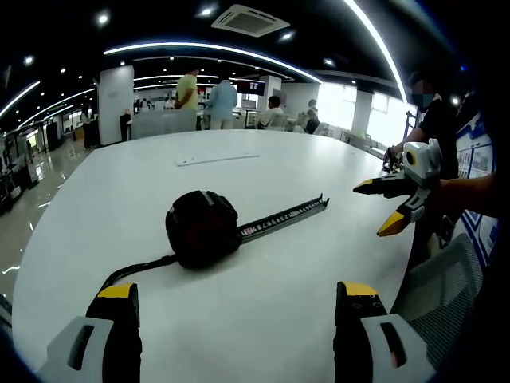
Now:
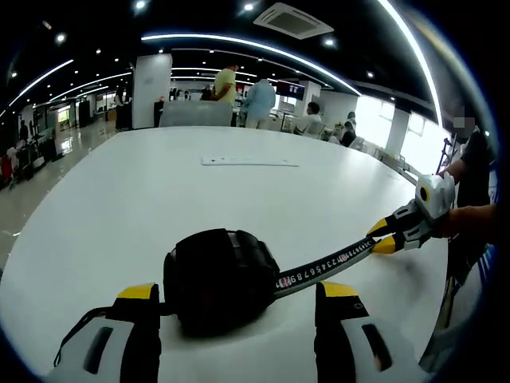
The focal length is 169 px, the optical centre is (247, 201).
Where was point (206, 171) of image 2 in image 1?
[181, 170]
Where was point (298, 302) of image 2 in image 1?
[262, 245]
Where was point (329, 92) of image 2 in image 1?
[290, 84]
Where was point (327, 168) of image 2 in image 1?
[284, 154]
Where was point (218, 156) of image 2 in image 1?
[189, 157]
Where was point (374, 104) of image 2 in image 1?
[336, 90]
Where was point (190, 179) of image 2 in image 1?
[169, 177]
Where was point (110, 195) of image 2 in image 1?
[105, 200]
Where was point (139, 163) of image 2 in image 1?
[123, 172]
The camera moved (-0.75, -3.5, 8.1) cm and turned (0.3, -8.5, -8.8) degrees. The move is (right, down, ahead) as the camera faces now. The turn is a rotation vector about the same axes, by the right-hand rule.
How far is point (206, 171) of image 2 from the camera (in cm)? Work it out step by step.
In image 1: (181, 170)
Lens distortion: small
Without the rotation = (181, 170) rotated by (-0.3, 8.5, 8.8) degrees = (214, 165)
Shift in x = 214 - 206 = 8 px, too small to triangulate
Depth by eye ~ 36.5 cm
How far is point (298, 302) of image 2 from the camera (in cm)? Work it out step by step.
In image 1: (262, 245)
Lens distortion: too large to triangulate
Depth by eye ~ 14.8 cm
